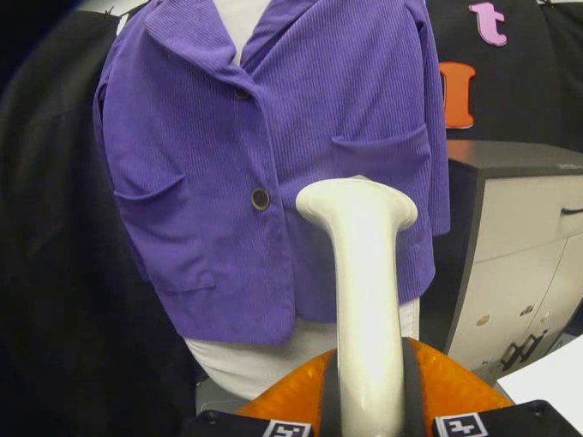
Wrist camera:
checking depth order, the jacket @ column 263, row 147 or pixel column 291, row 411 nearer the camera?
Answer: pixel column 291, row 411
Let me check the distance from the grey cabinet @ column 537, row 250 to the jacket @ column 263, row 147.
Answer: roughly 50.9 cm
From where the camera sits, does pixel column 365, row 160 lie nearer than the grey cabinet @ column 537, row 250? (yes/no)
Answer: yes
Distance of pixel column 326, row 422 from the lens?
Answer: roughly 6.6 cm
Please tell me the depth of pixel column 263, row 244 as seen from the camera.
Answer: roughly 29.2 cm
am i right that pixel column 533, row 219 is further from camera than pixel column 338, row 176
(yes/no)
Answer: yes
